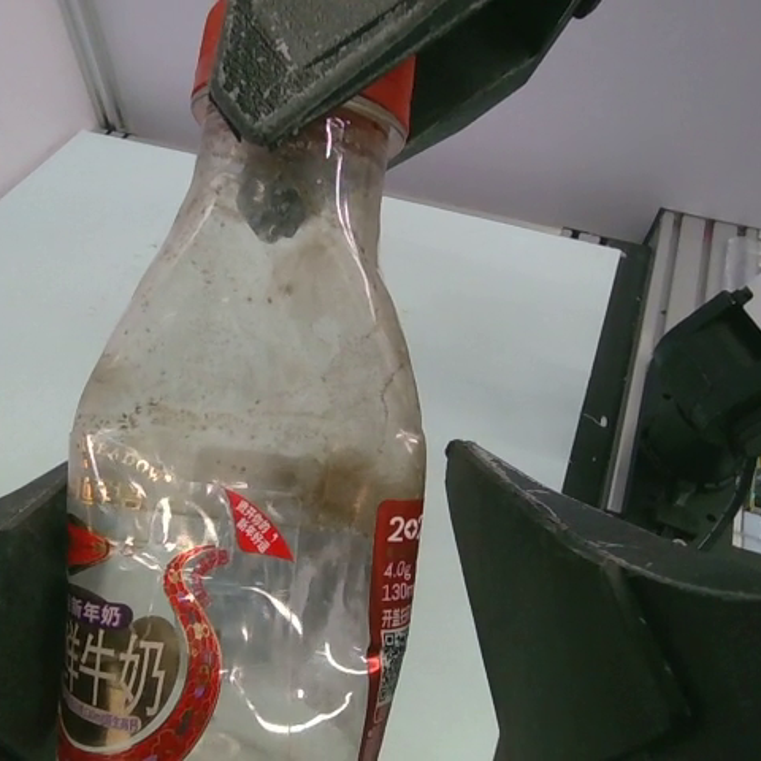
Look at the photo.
If the bottle at pixel (246, 451) tows the red cap at pixel (390, 91) behind it, which way is the pair heading in the image, left or right?
left
Which side of the bottle at pixel (246, 451), right or left in the camera view, faces away from the red cap at pixel (390, 91)?
left
If the screen darkens row by row starting at the top, which of the bottle at pixel (246, 451) or the red cap at pixel (390, 91) goes dark first?
the red cap
